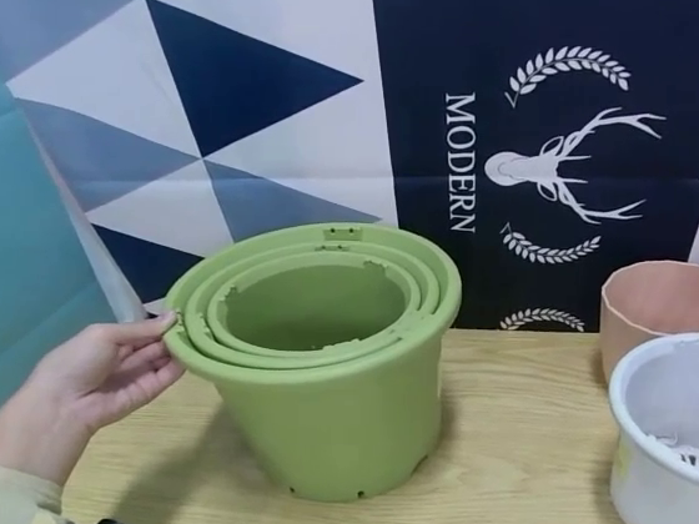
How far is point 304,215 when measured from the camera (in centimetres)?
65.4

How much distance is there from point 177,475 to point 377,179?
1.244 feet

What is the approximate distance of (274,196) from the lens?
25.53 inches

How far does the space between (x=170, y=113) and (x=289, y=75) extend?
12.3 cm

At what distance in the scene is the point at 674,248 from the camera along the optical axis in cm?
56.6

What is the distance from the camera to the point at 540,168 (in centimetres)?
55.8

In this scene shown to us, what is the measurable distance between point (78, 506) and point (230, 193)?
0.36 metres

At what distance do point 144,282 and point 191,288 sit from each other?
354 millimetres

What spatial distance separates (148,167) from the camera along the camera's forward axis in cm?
65.5

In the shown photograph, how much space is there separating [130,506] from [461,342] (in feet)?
1.28

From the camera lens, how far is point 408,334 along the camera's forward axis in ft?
1.36

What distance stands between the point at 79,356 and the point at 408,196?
0.34 m

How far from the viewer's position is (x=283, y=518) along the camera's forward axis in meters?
0.50

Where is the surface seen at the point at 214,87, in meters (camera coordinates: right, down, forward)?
(-0.117, -0.170, 0.584)

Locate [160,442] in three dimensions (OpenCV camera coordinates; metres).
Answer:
(-0.191, 0.205, 0.616)

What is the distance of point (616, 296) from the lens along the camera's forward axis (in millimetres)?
594

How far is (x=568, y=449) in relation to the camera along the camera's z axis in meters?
0.51

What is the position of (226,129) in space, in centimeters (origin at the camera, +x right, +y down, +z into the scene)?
(-11.2, -13.6, 60.8)
